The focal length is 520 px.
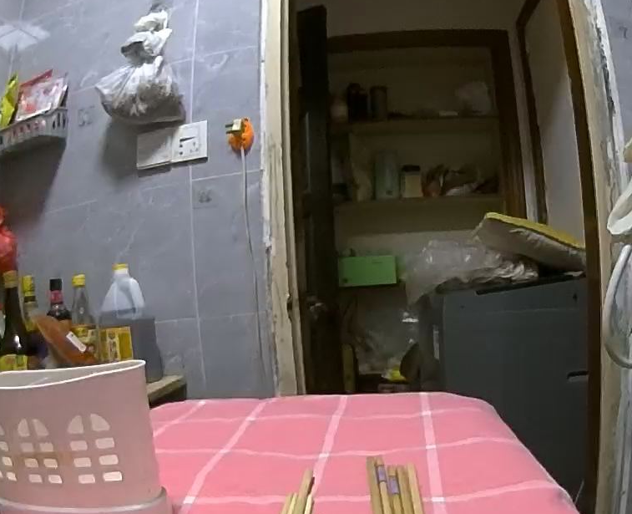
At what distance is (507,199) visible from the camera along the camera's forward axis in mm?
2190

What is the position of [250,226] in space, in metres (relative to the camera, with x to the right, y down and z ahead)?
(-0.138, -0.065, 1.076)

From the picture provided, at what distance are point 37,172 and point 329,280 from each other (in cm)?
107.6

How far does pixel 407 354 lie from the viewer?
1.961 m

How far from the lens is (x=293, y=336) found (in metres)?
1.073

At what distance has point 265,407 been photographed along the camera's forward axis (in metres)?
0.644

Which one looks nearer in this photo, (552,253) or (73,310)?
(73,310)

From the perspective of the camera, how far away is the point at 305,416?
0.594 meters

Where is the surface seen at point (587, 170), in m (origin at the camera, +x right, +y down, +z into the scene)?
(0.606, -0.227, 1.060)

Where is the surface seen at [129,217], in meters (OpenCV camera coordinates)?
(-0.422, -0.104, 1.117)

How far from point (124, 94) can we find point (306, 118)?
93.7cm

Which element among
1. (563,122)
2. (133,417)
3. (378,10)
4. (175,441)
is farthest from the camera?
(378,10)

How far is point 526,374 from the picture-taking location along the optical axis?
130.9 cm

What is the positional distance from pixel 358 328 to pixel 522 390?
105.2 centimetres

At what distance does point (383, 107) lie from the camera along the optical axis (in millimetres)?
2344

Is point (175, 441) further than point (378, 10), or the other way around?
point (378, 10)

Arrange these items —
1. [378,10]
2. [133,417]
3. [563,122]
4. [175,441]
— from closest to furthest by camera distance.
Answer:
[133,417] < [175,441] < [563,122] < [378,10]

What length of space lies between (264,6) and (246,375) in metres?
0.837

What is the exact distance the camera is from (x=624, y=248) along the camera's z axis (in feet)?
2.744

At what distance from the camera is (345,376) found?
77.87 inches

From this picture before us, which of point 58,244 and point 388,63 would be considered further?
point 388,63

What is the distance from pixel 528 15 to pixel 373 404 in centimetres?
197.8

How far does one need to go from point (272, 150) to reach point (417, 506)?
86.6cm
